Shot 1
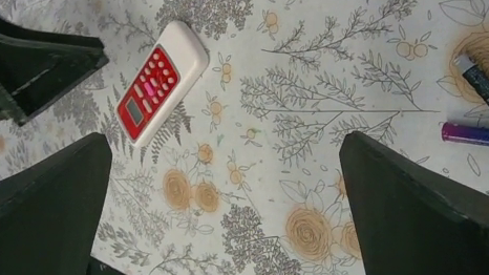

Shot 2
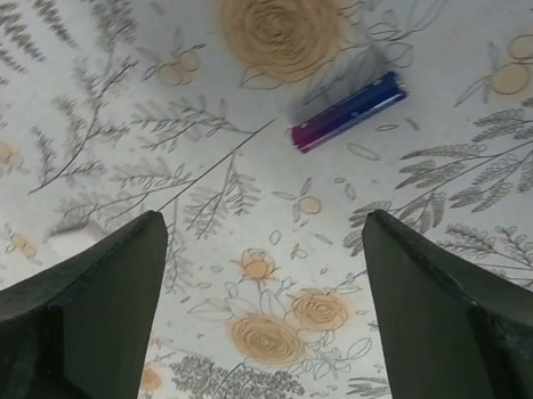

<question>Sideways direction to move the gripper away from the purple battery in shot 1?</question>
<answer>left</answer>
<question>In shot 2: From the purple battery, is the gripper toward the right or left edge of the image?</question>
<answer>left</answer>
